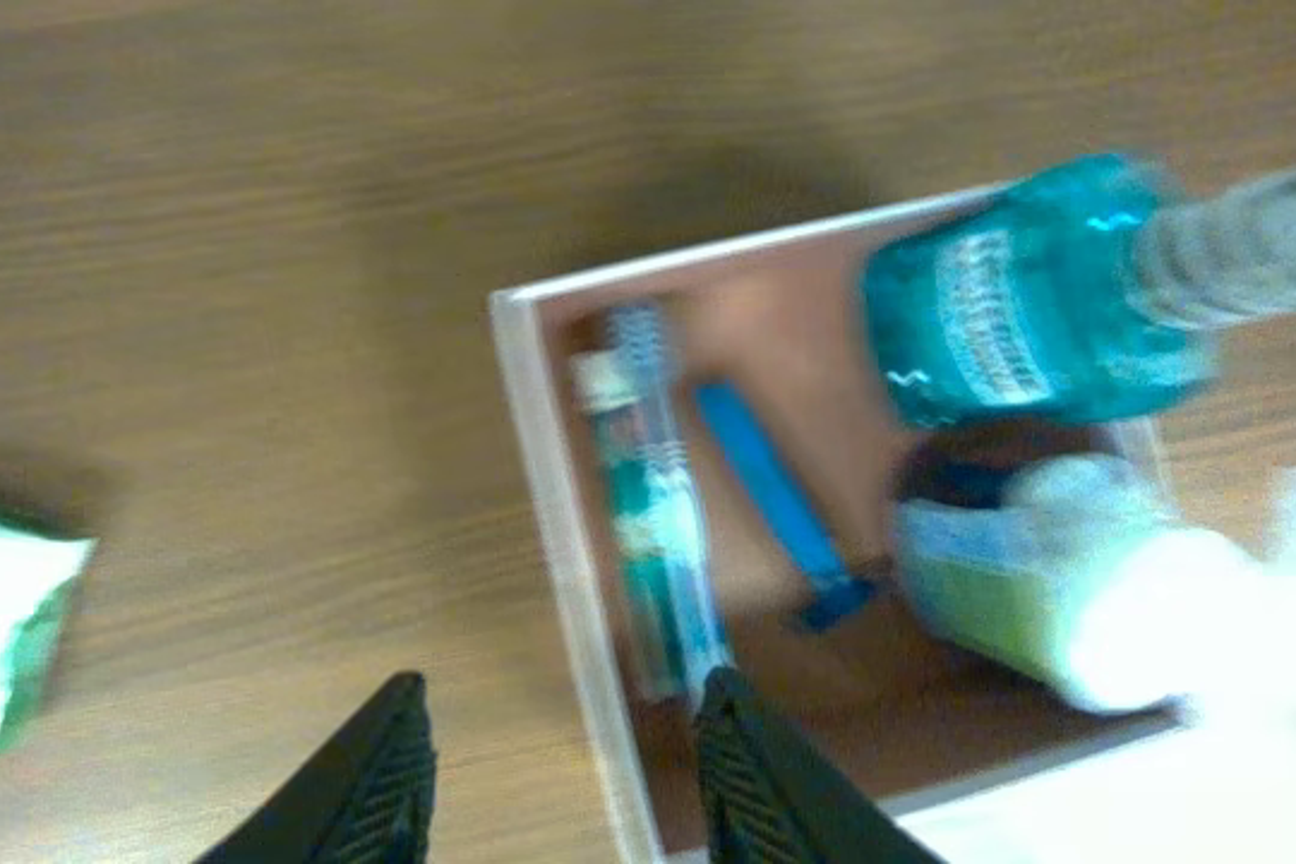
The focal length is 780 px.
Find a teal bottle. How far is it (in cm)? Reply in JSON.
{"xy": [1047, 308], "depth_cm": 22.7}
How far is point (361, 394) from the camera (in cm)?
32.5
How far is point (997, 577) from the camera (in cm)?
26.6
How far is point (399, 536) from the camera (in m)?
0.325
